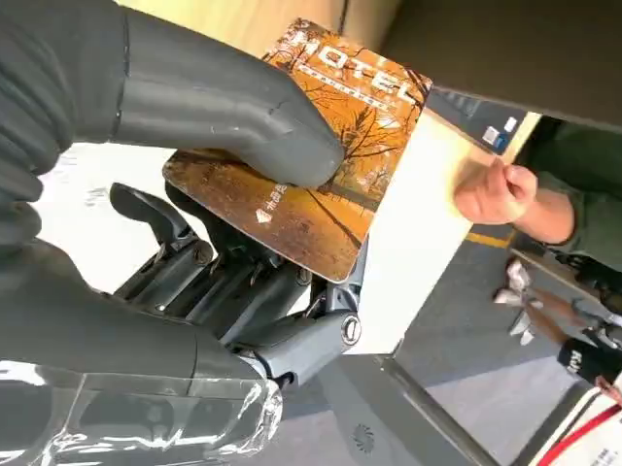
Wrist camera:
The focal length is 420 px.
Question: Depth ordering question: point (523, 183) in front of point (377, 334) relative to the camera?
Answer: Yes.

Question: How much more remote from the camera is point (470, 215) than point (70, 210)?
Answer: 10 inches.

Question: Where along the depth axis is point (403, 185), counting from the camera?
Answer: 17 inches.

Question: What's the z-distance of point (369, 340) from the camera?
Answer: 21 inches.

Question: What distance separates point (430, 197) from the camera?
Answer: 18 inches.

